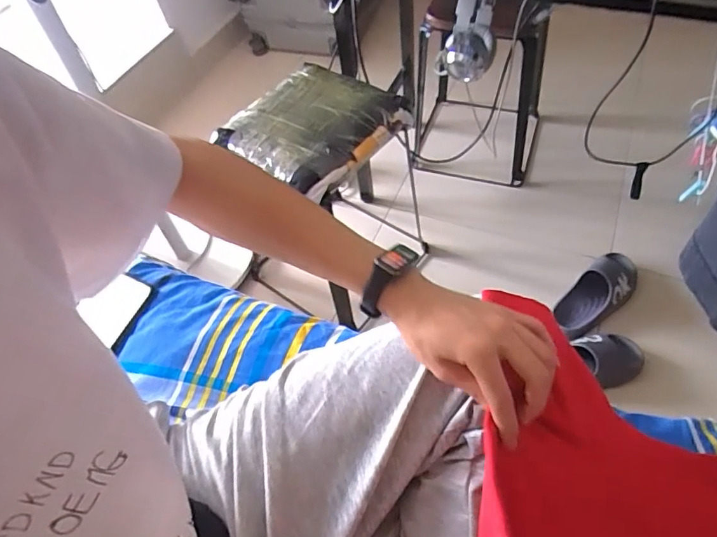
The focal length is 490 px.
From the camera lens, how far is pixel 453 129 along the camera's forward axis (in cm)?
153.8

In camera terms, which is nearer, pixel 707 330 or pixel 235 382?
pixel 235 382

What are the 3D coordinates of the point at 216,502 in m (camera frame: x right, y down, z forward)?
(-0.120, 0.199, 0.433)

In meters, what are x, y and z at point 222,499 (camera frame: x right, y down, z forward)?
(-0.115, 0.197, 0.433)

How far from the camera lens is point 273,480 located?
16.98 inches

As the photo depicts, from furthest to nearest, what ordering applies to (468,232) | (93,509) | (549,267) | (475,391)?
(468,232) > (549,267) > (475,391) > (93,509)

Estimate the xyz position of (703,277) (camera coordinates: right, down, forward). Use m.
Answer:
(0.188, 0.005, 0.256)

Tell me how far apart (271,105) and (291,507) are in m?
0.746

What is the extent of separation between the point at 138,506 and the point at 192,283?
1.264ft

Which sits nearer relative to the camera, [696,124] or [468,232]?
[696,124]

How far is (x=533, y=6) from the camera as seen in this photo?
2.807 ft

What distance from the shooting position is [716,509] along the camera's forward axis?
434mm

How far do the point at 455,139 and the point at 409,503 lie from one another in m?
1.267

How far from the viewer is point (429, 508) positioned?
426 millimetres

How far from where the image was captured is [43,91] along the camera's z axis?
284mm

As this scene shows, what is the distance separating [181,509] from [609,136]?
152.4 centimetres

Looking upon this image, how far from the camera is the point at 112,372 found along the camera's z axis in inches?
11.43

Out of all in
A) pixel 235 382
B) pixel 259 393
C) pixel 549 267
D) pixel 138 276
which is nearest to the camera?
pixel 259 393

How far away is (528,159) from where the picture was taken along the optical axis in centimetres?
136.5

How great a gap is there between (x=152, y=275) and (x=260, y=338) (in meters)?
0.184

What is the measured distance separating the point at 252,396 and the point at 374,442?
0.418 feet

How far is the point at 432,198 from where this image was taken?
1393 millimetres

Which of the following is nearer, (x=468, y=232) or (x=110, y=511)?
(x=110, y=511)
